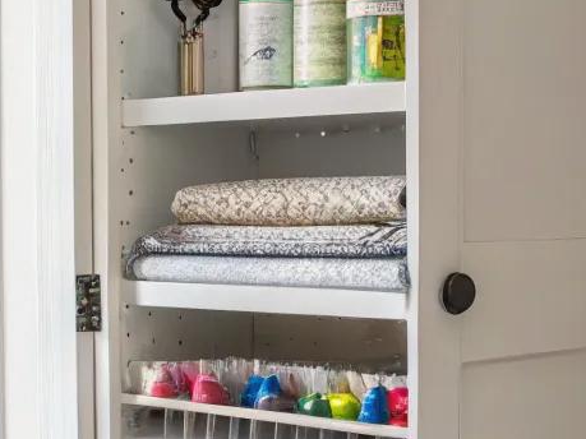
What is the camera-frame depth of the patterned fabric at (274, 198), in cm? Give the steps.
Edge pixels: (172, 201), (405, 201)
True size parallel to the image plane: about 28.5 cm
Size in pixels = 405 - 172 = 233 px
Focal length: about 1610 px
Depth = focal length * true size / size in pixels = 1610 * 28.5 / 233 = 196.9 cm
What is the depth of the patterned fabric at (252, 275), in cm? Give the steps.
Edge pixels: (130, 264), (407, 277)
True size parallel to the image plane: about 33.3 cm
Size in pixels = sqrt((407 - 130)^2 + (277 - 264)^2) = 277 px
Depth = focal length * true size / size in pixels = 1610 * 33.3 / 277 = 193.5 cm
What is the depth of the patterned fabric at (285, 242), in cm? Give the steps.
Edge pixels: (133, 243), (406, 240)
True size parallel to the image plane: about 33.0 cm
Size in pixels = sqrt((406 - 133)^2 + (243 - 240)^2) = 273 px
Depth = focal length * true size / size in pixels = 1610 * 33.0 / 273 = 194.6 cm
